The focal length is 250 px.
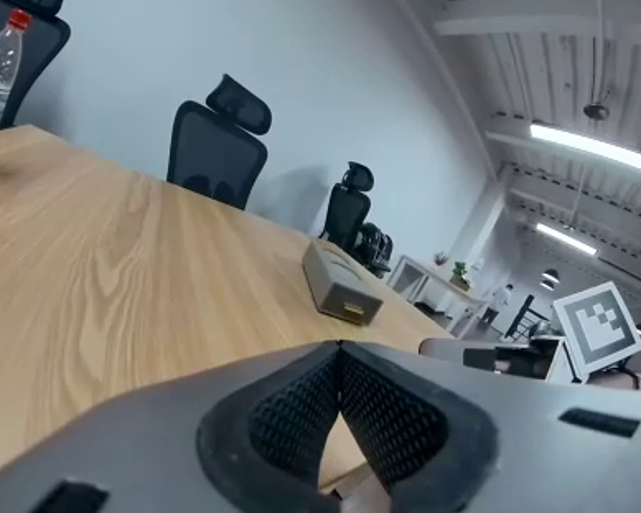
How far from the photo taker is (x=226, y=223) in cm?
64.3

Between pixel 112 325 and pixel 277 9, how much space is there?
1.775 m

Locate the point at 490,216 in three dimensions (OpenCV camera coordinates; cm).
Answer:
(275.1, -58.1, 349.7)

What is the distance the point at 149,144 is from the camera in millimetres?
1155

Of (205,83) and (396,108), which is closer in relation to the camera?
(205,83)

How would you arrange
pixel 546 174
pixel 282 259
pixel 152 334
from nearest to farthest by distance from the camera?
pixel 152 334 < pixel 282 259 < pixel 546 174

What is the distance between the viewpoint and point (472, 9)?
3.801 ft

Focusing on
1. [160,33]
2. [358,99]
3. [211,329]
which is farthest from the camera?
[358,99]

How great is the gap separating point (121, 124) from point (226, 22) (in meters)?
0.817

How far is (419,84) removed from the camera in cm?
186.3

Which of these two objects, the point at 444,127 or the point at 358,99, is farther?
the point at 444,127

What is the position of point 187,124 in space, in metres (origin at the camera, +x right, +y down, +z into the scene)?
(-0.516, -0.486, 0.803)

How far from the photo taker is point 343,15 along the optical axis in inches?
49.05

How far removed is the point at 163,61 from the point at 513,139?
11.657 ft

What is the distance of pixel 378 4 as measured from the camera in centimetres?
127.8

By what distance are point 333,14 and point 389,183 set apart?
5.085ft

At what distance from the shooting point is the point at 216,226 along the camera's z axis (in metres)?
0.583

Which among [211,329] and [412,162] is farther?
[412,162]

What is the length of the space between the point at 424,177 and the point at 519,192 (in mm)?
2420

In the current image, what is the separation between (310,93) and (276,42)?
0.410m

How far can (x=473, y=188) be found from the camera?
10.879ft

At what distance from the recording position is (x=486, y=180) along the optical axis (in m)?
3.471

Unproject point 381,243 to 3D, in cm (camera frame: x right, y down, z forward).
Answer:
(46.6, -9.6, 186.3)
